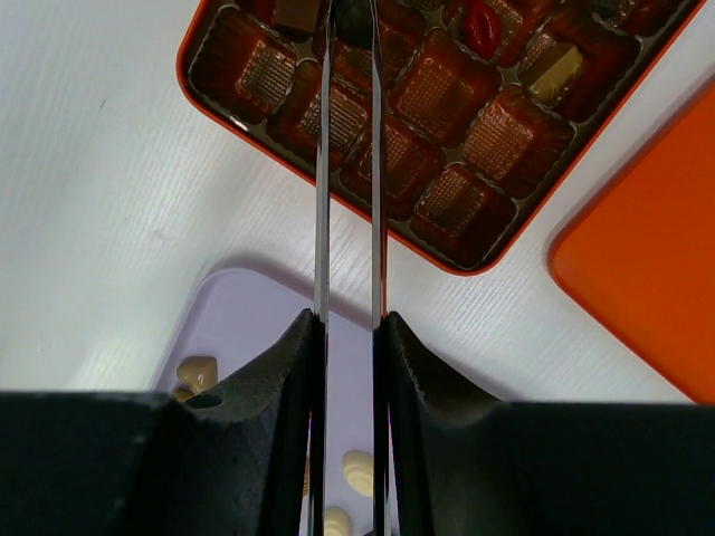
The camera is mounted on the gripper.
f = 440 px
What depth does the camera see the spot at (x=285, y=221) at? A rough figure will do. 28 centimeters
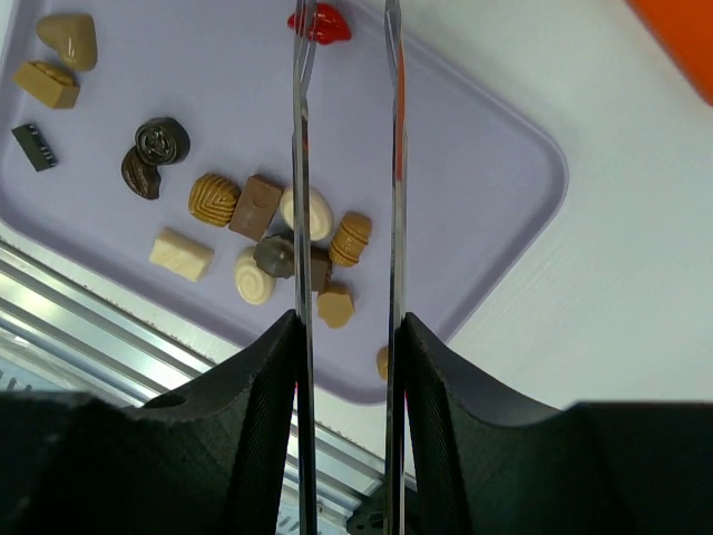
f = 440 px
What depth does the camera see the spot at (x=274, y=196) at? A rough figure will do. 26 centimeters
